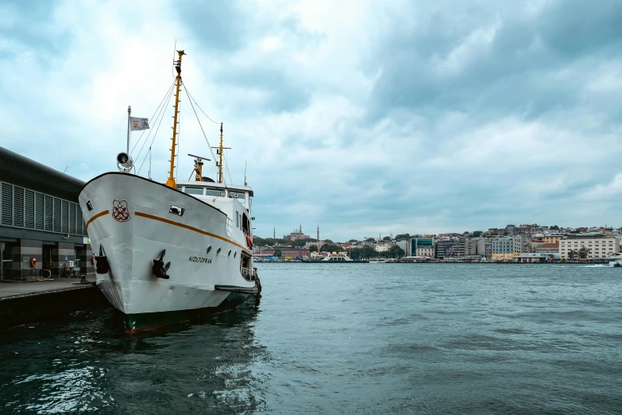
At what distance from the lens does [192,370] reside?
10.0 metres

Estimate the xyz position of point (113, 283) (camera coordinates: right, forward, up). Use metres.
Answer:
(-5.91, 12.96, -2.28)

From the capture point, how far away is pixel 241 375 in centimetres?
976

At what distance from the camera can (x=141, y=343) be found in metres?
12.6

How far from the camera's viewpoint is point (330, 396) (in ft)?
27.8

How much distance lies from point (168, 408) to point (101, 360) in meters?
4.20

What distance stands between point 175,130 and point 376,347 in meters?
11.1

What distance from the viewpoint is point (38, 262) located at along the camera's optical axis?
24.7 m

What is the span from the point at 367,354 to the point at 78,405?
731 centimetres

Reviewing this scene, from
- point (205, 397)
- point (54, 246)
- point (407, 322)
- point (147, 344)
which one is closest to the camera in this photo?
point (205, 397)

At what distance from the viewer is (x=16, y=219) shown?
894 inches

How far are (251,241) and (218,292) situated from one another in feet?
23.3

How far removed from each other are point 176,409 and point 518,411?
19.8 feet

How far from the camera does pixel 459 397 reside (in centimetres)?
843

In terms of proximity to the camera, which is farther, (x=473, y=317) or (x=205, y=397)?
(x=473, y=317)

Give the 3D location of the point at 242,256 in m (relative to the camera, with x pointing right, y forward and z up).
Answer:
(-3.30, 20.88, -2.36)

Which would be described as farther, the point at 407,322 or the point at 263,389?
the point at 407,322

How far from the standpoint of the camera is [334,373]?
10.1 meters

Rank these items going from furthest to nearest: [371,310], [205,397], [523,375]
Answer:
1. [371,310]
2. [523,375]
3. [205,397]

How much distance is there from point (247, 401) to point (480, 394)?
14.9ft

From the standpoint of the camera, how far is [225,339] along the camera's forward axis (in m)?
13.8

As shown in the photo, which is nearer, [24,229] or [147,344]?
[147,344]

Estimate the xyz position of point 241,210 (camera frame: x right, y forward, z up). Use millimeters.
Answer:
(-3116, 19250, -124)
